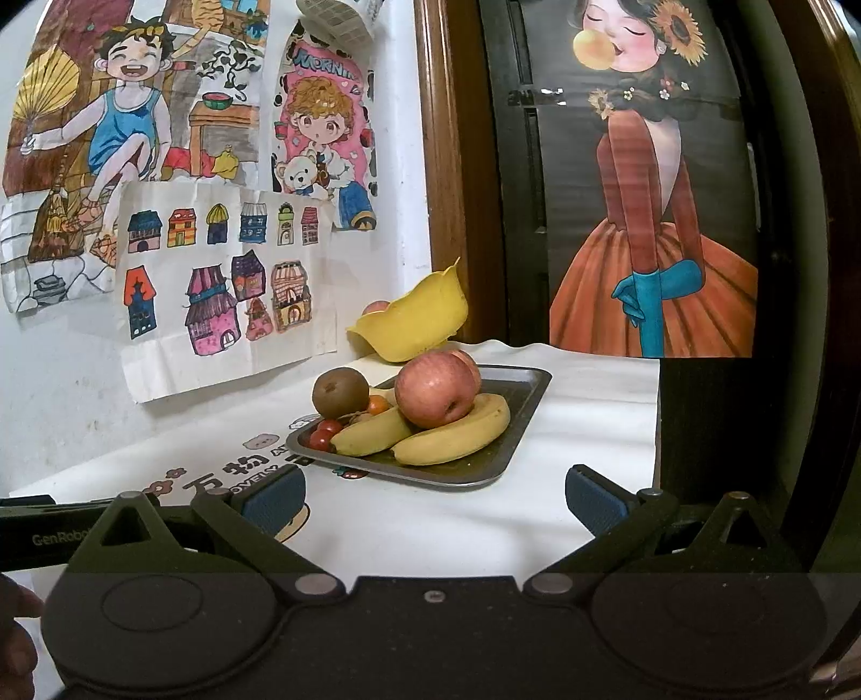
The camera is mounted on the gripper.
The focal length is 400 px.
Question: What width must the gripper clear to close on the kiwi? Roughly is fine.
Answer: 2 inches.

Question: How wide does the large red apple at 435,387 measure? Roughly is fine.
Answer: 3 inches.

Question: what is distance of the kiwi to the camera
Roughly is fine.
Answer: 14 inches.

